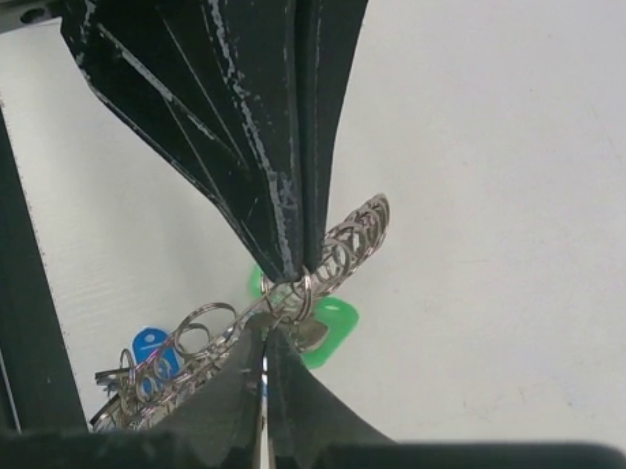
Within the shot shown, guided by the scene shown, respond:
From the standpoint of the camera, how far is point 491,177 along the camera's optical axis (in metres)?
0.415

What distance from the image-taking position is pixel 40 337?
289mm

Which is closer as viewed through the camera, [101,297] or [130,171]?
[101,297]

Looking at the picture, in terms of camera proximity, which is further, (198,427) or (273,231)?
(273,231)

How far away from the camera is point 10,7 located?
11.6cm

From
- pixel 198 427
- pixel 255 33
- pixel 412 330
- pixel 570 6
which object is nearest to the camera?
pixel 198 427

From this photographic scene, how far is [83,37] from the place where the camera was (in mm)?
122

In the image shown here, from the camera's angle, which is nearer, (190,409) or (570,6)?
(190,409)

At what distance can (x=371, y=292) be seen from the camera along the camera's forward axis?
0.355 metres

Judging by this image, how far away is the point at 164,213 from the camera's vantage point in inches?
13.15

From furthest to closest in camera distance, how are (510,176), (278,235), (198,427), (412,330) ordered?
(510,176)
(412,330)
(278,235)
(198,427)

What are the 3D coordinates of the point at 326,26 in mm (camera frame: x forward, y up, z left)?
(110, 41, -2)

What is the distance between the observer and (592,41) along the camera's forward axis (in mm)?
497

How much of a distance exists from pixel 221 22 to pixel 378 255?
0.284m

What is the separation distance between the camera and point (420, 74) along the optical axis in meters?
0.430

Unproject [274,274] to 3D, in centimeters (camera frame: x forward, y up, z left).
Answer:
(14.8, -1.1, 1.1)

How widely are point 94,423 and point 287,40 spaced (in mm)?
252

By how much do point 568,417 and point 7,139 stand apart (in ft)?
1.347

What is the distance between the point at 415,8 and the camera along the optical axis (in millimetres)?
453

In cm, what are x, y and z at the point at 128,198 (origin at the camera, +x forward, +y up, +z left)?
(33.1, 2.3, 11.7)

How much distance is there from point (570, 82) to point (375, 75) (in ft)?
0.578

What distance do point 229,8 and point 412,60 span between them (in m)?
0.365

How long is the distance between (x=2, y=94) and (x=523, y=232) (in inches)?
14.63
